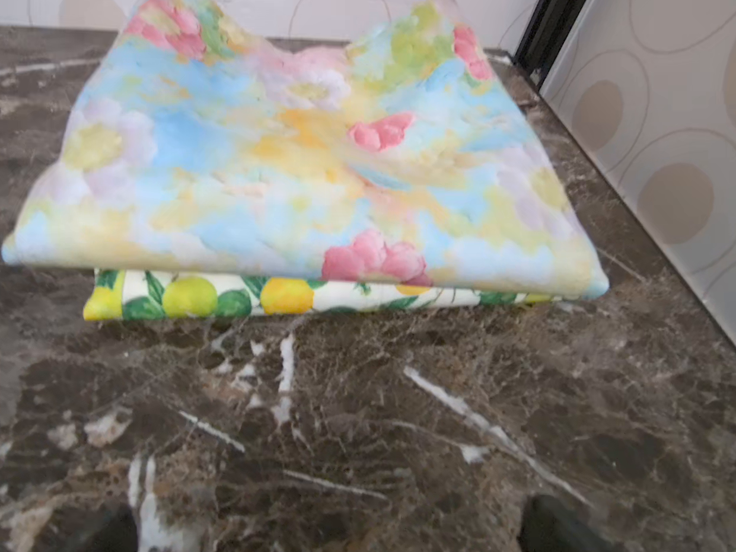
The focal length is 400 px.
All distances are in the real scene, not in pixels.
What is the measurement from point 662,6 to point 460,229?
0.32 metres

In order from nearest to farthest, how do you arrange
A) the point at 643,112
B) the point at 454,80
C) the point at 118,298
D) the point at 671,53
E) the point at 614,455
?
the point at 118,298 → the point at 614,455 → the point at 454,80 → the point at 671,53 → the point at 643,112

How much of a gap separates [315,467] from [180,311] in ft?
0.27

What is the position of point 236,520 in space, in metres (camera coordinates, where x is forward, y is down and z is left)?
(0.133, 0.081, 0.047)

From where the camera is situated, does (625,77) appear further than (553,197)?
Yes

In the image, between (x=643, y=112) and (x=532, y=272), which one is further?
(x=643, y=112)

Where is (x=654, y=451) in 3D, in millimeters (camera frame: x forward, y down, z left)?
(181, 71, -122)

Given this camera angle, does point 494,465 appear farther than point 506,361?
No

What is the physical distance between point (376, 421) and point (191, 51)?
0.20 m

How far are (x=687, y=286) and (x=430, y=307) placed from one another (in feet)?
0.52

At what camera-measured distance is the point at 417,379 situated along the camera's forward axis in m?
0.18

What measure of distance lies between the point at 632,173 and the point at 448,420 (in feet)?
0.99

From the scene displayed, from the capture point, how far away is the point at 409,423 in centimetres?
16.7

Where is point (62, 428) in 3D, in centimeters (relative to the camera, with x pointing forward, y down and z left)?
(13.8, 5.4, 11.6)

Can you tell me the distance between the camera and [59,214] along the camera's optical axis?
13.3cm

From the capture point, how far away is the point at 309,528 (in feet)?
0.45

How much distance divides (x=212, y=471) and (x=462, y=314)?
0.435ft

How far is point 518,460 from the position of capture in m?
0.17

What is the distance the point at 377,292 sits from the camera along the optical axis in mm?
180

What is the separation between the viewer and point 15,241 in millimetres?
132

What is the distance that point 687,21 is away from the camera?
0.32 m

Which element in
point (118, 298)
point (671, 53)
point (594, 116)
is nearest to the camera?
point (118, 298)

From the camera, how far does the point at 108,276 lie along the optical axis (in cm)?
15.2
